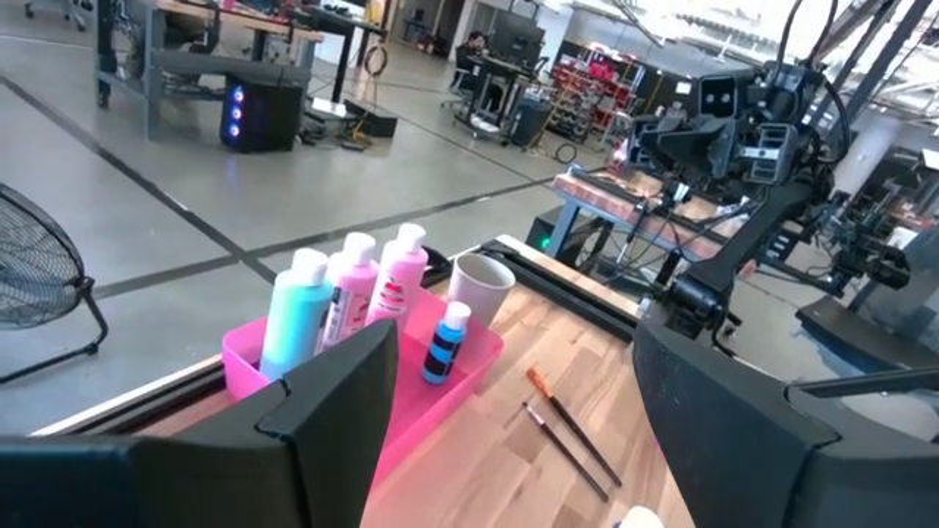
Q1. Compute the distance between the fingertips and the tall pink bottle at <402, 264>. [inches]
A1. 16.2 inches

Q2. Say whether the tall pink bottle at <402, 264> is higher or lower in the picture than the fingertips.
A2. higher

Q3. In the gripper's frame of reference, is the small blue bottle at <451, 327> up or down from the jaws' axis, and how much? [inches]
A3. 7.4 inches down

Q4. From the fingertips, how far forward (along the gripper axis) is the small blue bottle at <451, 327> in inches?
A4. 14.8 inches

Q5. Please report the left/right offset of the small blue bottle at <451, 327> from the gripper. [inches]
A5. 1.4 inches to the left

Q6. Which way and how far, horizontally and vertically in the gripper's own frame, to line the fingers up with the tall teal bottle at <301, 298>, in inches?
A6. 6.0 inches to the left, 4.0 inches down

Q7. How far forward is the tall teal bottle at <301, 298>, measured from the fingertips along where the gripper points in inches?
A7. 10.4 inches

